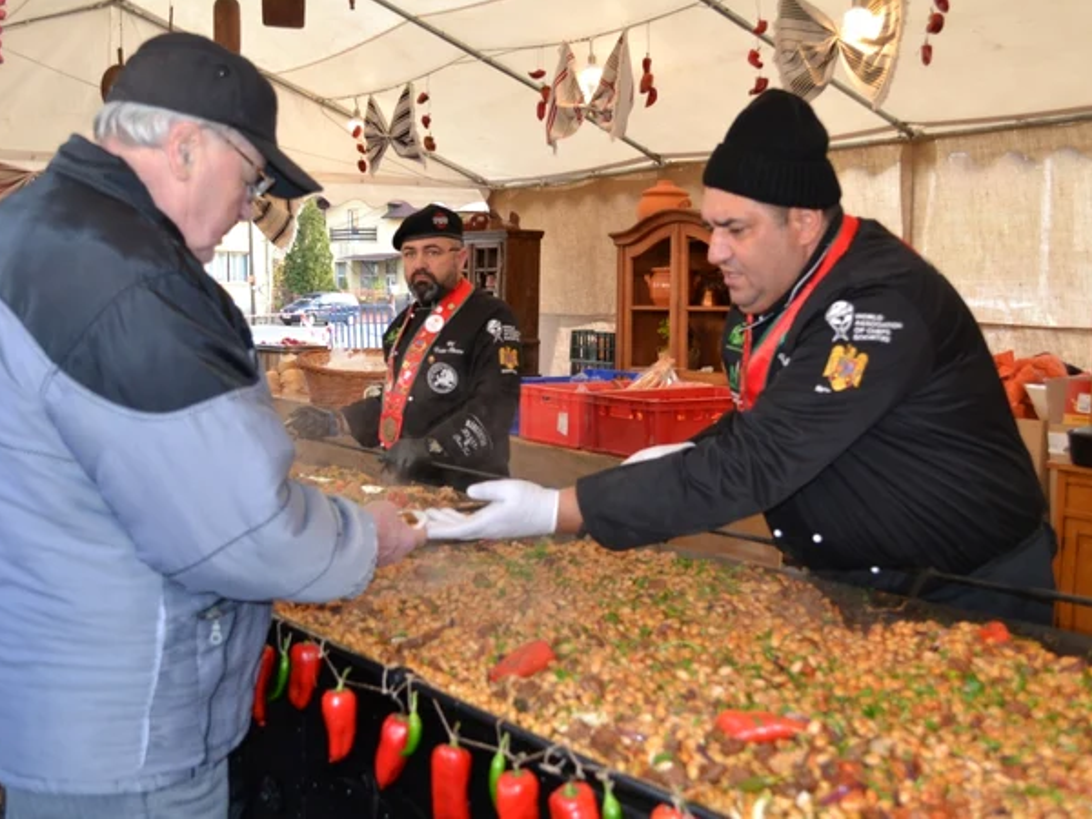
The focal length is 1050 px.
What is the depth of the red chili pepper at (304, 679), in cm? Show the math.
Endpoints: (306, 641), (303, 709)
Physical span ≈ 14.5 cm
Span in pixels = √((306 - 303)² + (709 - 641)²) = 68 px
Depth = focal length · physical span / span in pixels = 1050 · 14.5 / 68 = 223.9 cm
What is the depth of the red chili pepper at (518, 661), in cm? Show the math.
Endpoints: (489, 678), (552, 648)
Physical span ≈ 12.8 cm
Span in pixels = √((552 - 489)² + (678 - 648)²) = 70 px
Depth = focal length · physical span / span in pixels = 1050 · 12.8 / 70 = 192.0 cm
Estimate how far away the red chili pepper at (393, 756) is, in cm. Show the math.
Endpoints: (398, 713), (383, 789)
Physical span ≈ 14.0 cm
Span in pixels = √((398 - 383)² + (789 - 713)²) = 77 px
Depth = focal length · physical span / span in pixels = 1050 · 14.0 / 77 = 190.9 cm
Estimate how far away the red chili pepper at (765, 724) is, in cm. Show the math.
Endpoints: (715, 723), (804, 729)
Physical span ≈ 13.7 cm
Span in pixels = √((804 - 715)² + (729 - 723)²) = 89 px
Depth = focal length · physical span / span in pixels = 1050 · 13.7 / 89 = 161.6 cm
